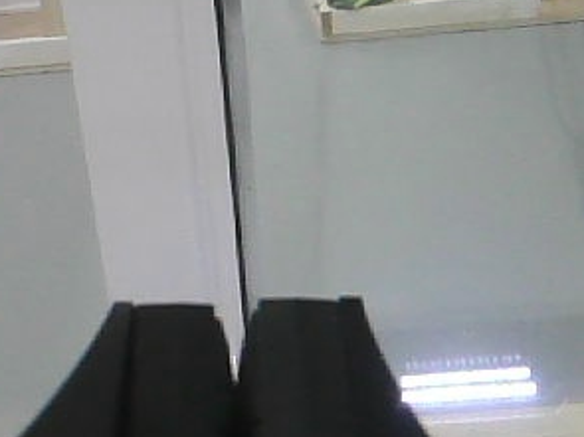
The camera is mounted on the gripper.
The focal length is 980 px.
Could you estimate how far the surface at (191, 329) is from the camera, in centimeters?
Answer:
10.9
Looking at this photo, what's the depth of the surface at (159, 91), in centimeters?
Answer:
51.4
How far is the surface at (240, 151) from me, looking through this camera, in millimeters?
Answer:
549
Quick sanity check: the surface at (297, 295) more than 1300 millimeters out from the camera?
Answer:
nope
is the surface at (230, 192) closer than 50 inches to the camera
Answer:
yep
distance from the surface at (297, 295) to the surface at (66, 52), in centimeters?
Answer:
23.6
